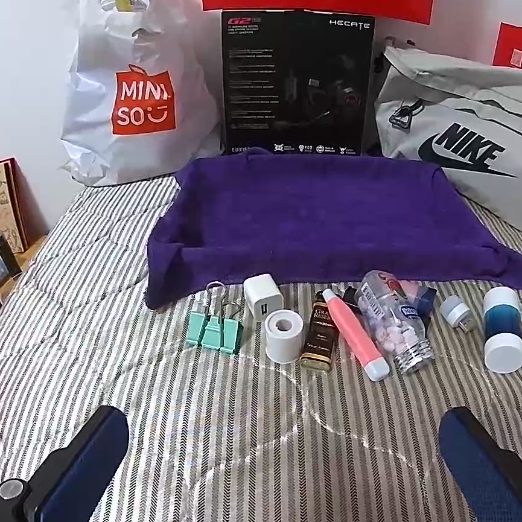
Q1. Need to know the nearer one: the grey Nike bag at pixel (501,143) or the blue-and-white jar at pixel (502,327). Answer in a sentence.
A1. When the grey Nike bag at pixel (501,143) and the blue-and-white jar at pixel (502,327) are compared by distance to the camera, the closer is the blue-and-white jar.

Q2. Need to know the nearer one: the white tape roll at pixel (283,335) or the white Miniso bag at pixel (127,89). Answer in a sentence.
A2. When the white tape roll at pixel (283,335) and the white Miniso bag at pixel (127,89) are compared by distance to the camera, the closer is the white tape roll.

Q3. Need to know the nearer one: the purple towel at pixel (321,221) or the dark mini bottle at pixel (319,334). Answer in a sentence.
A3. When the purple towel at pixel (321,221) and the dark mini bottle at pixel (319,334) are compared by distance to the camera, the closer is the dark mini bottle.

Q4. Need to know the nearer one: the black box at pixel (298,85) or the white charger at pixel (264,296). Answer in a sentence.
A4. When the black box at pixel (298,85) and the white charger at pixel (264,296) are compared by distance to the camera, the closer is the white charger.

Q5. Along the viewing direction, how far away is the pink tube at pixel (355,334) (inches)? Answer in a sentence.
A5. In camera coordinates, the pink tube at pixel (355,334) has a depth of 11.2 inches.

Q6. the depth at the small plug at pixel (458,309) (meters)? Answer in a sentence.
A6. The estimated depth of the small plug at pixel (458,309) from the camera is 0.299 meters.

